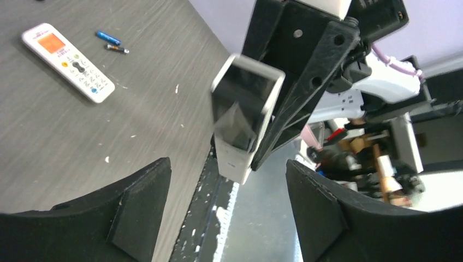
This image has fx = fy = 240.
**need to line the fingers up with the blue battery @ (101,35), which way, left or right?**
left

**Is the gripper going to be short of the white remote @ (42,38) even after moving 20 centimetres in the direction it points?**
Yep.

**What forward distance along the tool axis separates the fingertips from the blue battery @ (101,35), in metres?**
0.332

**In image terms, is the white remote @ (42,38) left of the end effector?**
Yep.

